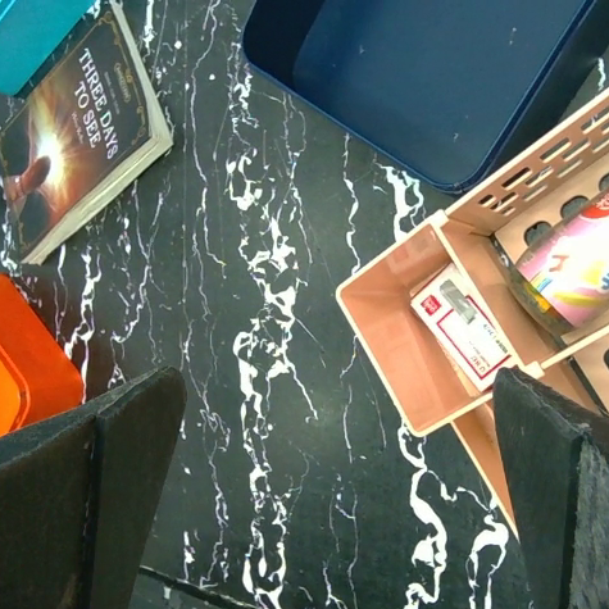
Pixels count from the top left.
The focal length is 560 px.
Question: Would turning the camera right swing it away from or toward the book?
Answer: away from

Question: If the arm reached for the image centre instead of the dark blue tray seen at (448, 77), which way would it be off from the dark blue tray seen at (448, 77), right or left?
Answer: left

